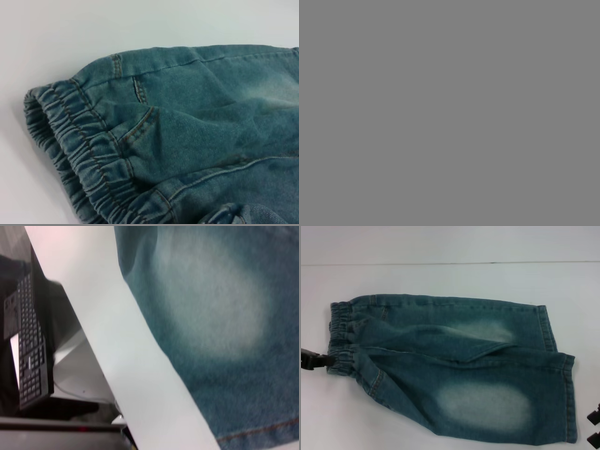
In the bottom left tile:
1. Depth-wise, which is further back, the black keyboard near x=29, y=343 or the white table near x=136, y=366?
the black keyboard
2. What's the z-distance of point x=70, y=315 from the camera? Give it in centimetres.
85.2 centimetres
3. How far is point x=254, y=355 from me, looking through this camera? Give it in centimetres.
25.2 centimetres
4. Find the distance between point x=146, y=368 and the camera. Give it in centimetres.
32.3 centimetres
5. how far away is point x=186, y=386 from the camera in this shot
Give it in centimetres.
28.0 centimetres
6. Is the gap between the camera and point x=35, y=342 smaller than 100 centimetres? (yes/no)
yes
